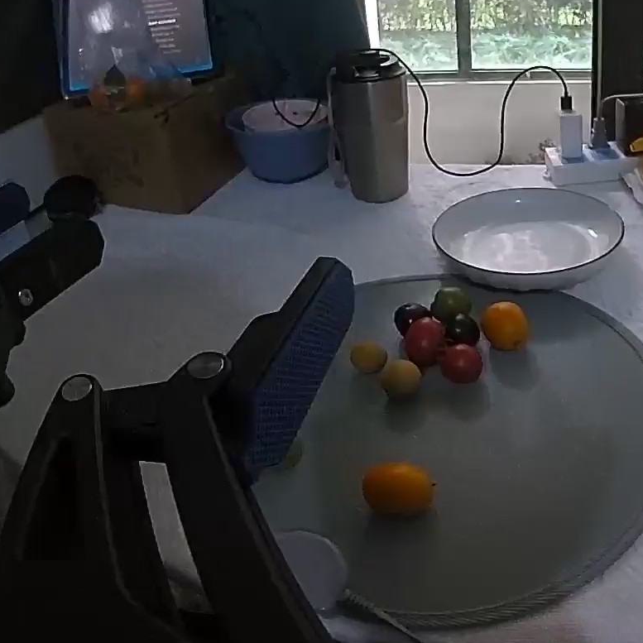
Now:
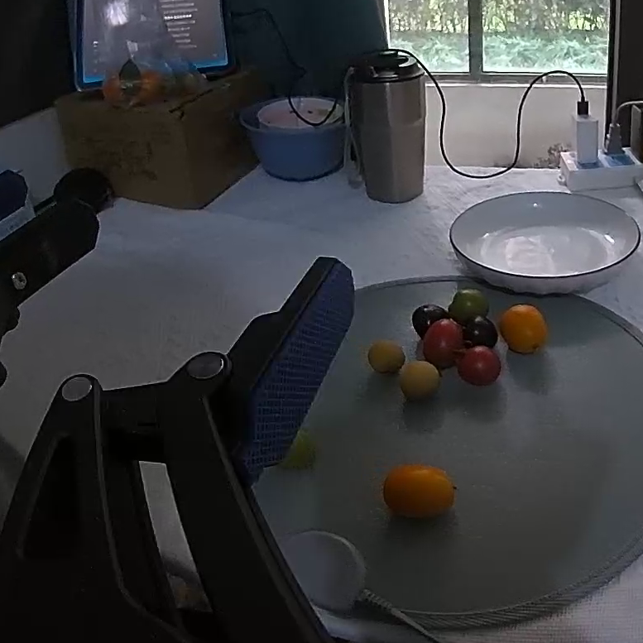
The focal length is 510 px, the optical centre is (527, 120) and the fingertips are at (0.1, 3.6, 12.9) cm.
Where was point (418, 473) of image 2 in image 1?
[397, 471]
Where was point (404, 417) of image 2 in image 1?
[386, 416]
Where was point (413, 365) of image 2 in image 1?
[395, 364]
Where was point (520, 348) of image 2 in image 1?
[501, 345]
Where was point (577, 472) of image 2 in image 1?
[560, 470]
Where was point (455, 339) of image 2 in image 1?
[437, 337]
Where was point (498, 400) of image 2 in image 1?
[481, 398]
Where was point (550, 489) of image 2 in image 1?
[532, 486]
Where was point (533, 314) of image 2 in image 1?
[514, 310]
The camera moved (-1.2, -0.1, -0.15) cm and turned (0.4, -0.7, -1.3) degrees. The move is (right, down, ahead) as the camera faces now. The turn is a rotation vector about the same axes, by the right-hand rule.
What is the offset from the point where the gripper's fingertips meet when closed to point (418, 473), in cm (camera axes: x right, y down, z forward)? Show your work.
Same point in image 1: (397, 471)
Lens distortion: too large to triangulate
Depth: about 20.8 cm
Right of the camera: about -5.5 cm
Down from the camera: about 17.9 cm
Offset = (right, down, depth) - fingertips = (-5.5, 17.9, 20.8) - (0.1, 3.6, 12.9) = (-5.6, 14.3, 7.9) cm
Would closing now pinch that exact spot? no
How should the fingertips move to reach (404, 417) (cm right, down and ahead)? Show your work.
Same point in image 1: (386, 416)
Lens distortion: too large to triangulate
Depth: about 28.0 cm
Right of the camera: about -7.9 cm
Down from the camera: about 19.1 cm
Offset = (right, down, depth) - fingertips = (-7.9, 19.1, 28.0) - (0.1, 3.6, 12.9) = (-8.0, 15.5, 15.1) cm
Would closing now pinch that exact spot? no
